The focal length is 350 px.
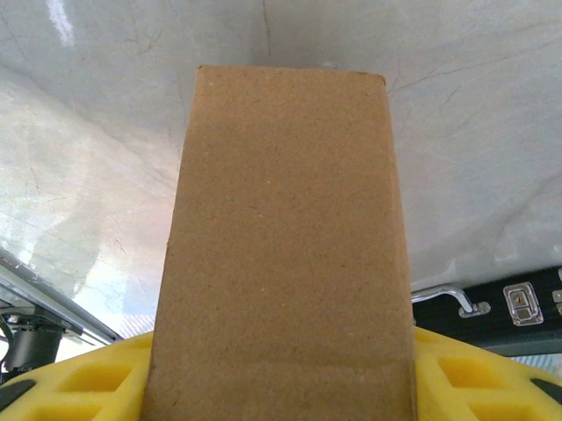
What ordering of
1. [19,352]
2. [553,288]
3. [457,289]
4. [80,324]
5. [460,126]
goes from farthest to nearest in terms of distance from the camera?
[80,324]
[19,352]
[457,289]
[553,288]
[460,126]

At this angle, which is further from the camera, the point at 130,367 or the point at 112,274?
the point at 112,274

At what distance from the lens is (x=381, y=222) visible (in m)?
0.07

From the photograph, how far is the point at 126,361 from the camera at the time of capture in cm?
6.9

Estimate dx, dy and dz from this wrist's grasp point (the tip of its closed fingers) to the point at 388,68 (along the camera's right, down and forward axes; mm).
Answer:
(41, -88, 33)

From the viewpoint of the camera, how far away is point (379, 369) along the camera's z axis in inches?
2.45

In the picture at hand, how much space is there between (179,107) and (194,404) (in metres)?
0.11

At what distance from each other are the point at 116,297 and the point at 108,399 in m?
0.40

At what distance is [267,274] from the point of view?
0.07m

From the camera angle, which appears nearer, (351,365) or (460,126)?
(351,365)

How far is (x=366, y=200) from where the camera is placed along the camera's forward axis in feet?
0.24

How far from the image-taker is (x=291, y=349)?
6.3 cm

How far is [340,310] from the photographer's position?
0.07 m

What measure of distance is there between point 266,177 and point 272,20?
63 millimetres

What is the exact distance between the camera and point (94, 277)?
13.45 inches

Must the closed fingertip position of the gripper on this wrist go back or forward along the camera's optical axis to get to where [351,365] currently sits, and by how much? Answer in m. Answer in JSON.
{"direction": "back", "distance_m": 0.028}

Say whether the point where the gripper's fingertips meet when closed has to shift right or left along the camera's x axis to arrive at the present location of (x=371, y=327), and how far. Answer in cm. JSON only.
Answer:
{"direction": "right", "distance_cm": 1.7}

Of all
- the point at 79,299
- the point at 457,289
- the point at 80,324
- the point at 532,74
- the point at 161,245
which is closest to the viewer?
the point at 532,74

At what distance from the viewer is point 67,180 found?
187mm

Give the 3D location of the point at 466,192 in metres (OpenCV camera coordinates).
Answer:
(0.115, -0.012, 0.207)

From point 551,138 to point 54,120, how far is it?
22.6cm

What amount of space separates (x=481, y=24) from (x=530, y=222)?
0.19m

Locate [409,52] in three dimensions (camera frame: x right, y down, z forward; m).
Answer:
(0.047, -0.056, 0.119)

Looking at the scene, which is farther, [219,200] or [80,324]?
[80,324]

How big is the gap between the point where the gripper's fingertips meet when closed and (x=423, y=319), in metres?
0.40

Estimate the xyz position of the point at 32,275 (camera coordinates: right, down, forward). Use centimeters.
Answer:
(-23.7, 6.3, 33.2)

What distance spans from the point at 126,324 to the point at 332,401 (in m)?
0.58
